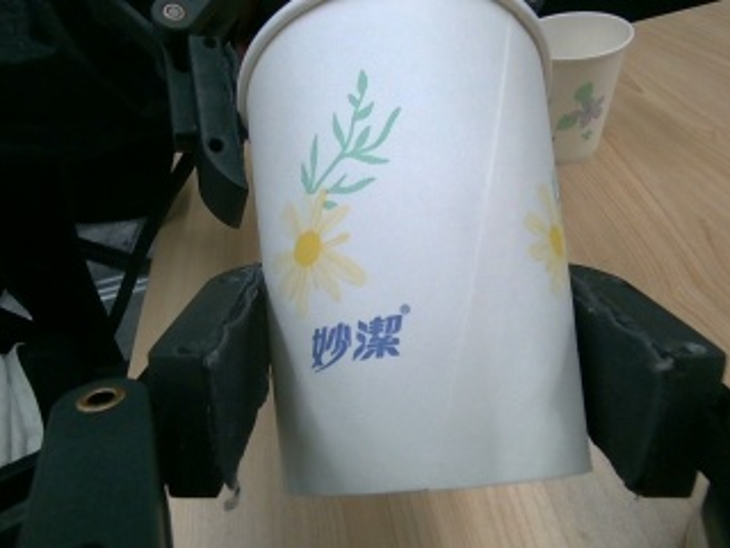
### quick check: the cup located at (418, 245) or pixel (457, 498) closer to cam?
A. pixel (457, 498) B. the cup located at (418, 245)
B.

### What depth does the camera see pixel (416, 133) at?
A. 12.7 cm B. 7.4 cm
B.

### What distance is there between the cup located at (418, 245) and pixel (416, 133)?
1.7 cm

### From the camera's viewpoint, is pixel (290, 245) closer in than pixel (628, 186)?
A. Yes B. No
A.

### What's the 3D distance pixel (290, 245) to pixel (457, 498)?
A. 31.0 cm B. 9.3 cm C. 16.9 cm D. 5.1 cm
C.

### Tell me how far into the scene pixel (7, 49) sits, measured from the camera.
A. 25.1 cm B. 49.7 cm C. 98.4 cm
A.

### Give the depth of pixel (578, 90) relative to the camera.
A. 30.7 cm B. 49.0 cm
A.

